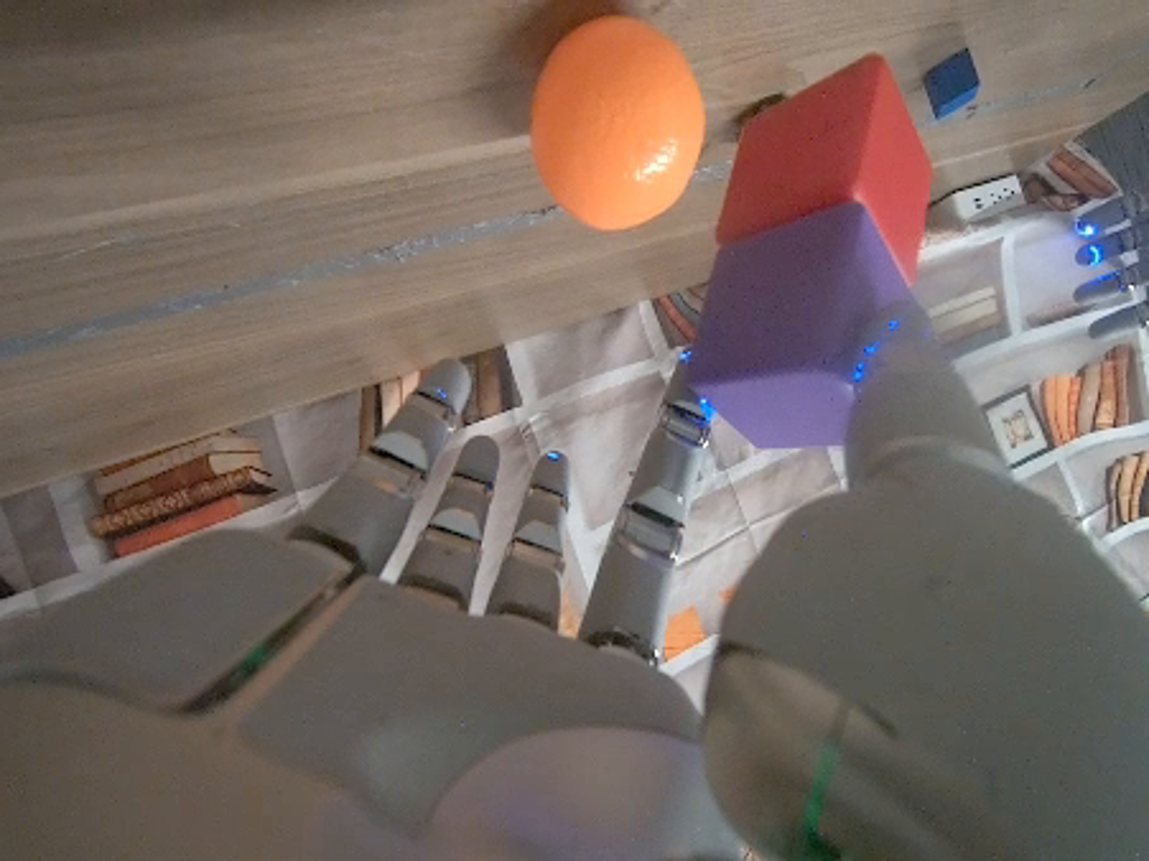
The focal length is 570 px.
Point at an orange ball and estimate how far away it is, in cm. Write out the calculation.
Pixel: (620, 120)
Edge pixels: (531, 123), (704, 123)
Span in the image = 704 - 531 = 173 px
True span ≈ 7.1 cm
Distance = focal length * true span / span in the image = 570 * 7.1 / 173 = 23.4 cm
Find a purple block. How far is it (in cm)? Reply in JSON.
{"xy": [796, 324], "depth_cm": 12.2}
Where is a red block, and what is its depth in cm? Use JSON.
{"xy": [829, 149], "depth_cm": 13.2}
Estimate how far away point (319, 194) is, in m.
0.273
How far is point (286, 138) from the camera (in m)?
0.231
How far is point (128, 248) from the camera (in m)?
0.255
